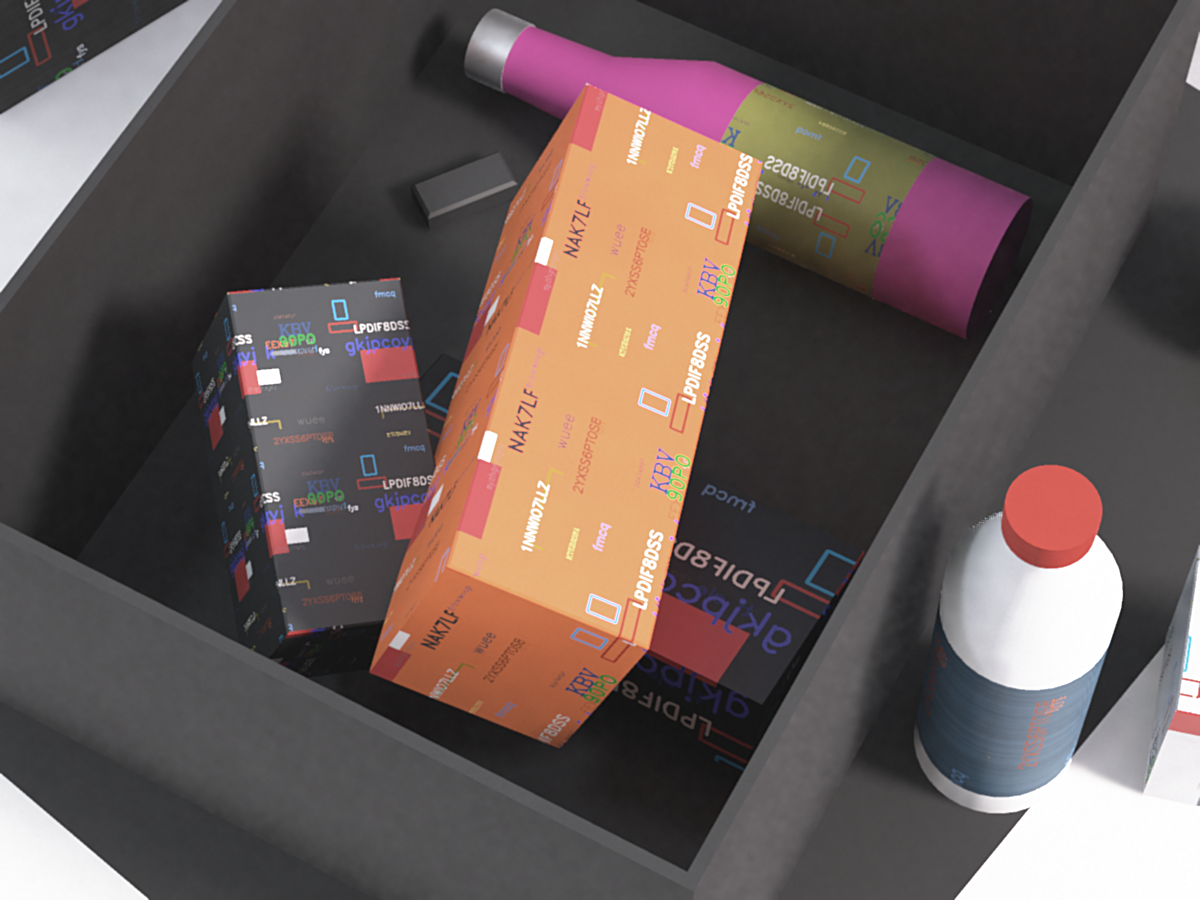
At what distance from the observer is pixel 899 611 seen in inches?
39.12

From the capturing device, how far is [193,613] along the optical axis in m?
1.081

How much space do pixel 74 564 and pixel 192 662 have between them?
1.91 inches

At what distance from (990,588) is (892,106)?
0.324 meters

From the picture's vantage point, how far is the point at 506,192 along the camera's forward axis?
3.815 feet

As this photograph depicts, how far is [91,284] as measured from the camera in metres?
1.003

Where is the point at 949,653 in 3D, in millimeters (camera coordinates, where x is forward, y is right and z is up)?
(959, 117, -68)

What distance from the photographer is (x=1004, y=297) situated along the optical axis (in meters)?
1.143

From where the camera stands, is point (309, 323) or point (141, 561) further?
point (141, 561)

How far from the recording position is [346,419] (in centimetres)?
96.7

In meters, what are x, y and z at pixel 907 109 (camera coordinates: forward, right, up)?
(1.183, 0.126, 0.140)

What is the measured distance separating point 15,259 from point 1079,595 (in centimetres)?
47.7

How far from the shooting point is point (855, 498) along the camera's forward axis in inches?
43.32

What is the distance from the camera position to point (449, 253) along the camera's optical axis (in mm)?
1157

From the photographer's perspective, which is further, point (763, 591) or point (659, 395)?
point (763, 591)

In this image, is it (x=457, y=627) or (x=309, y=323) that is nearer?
(x=457, y=627)

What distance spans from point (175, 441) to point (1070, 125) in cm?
37.3
